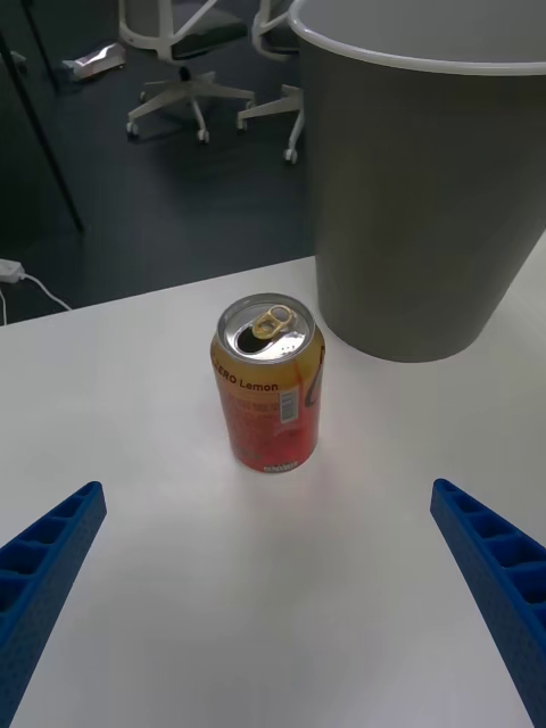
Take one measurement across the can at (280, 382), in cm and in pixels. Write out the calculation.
Physical size ≈ 5.9 cm
Opposite edges: (217, 382), (321, 382)
Size in pixels = 321 - 217 = 104 px
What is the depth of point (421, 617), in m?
0.269
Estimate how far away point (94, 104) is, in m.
2.422
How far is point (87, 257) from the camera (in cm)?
162.6
